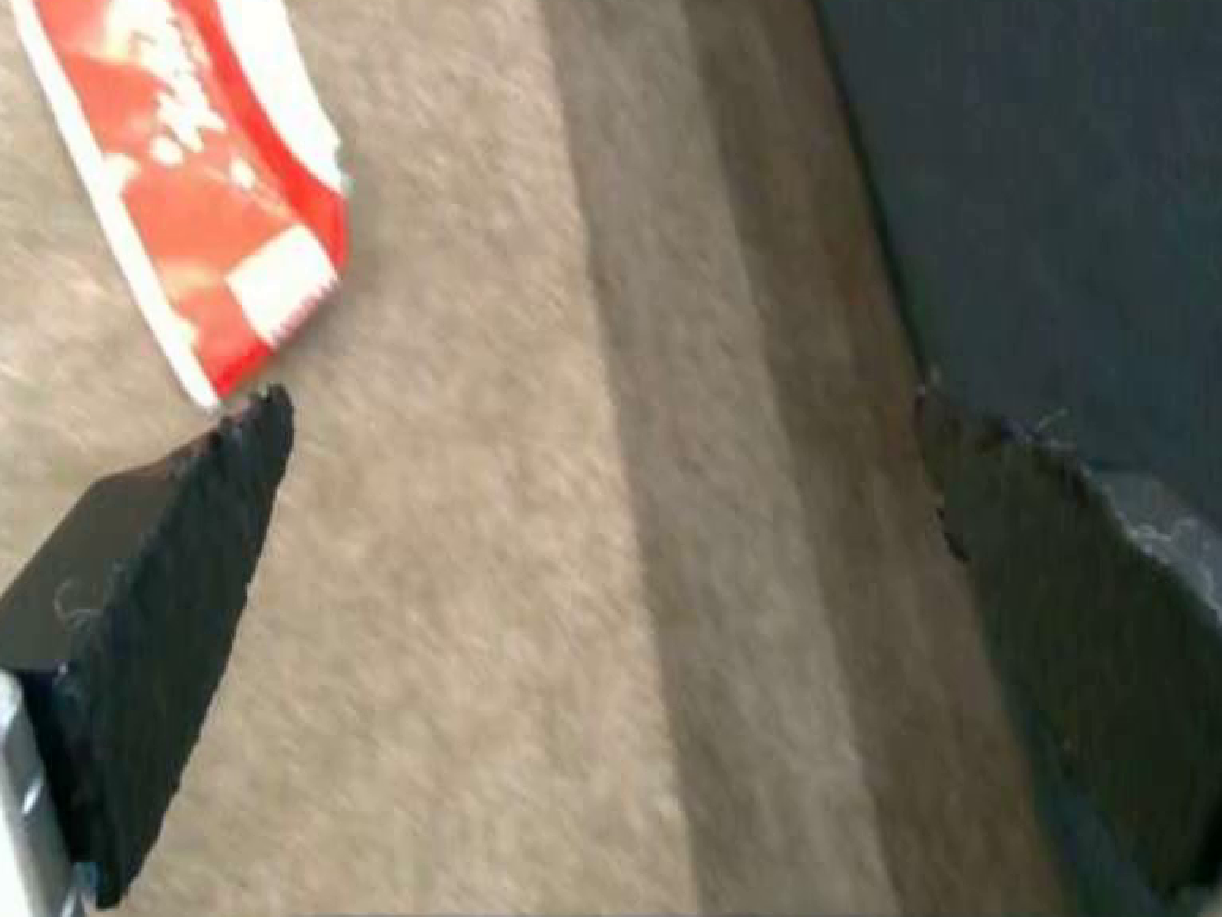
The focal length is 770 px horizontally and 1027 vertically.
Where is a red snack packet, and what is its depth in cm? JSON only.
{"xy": [199, 136], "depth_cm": 33.8}
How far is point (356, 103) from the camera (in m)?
0.41
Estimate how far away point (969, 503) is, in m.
0.11
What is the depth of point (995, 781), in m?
0.47
